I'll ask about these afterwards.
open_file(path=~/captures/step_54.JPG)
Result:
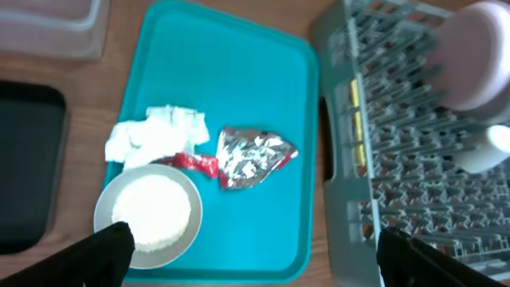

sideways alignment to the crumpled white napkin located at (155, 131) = 128 millimetres left
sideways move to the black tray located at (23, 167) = 282 millimetres left
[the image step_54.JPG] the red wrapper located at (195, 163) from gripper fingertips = 289 millimetres
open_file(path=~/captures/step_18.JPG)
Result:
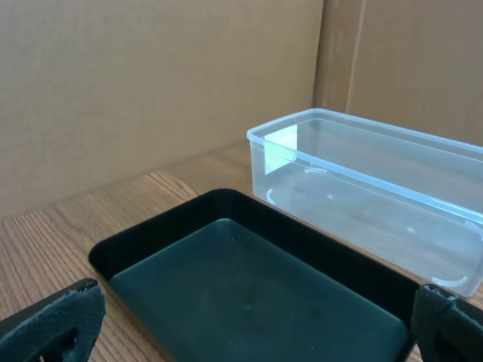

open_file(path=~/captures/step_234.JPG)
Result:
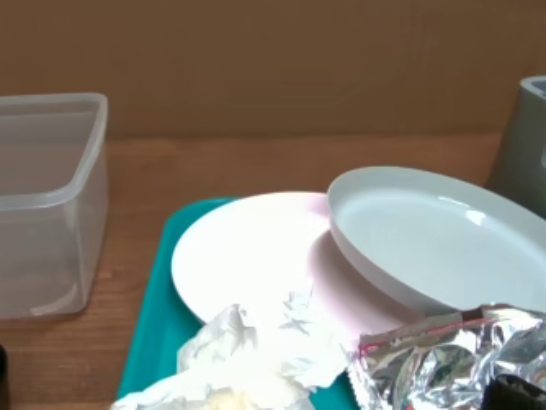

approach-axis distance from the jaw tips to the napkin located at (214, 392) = 111 millimetres
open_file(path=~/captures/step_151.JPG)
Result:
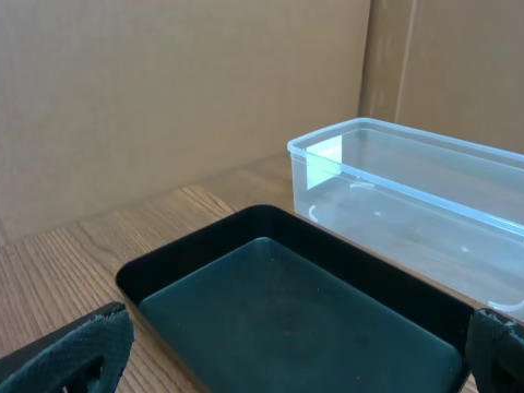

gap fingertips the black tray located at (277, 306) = 251 millimetres
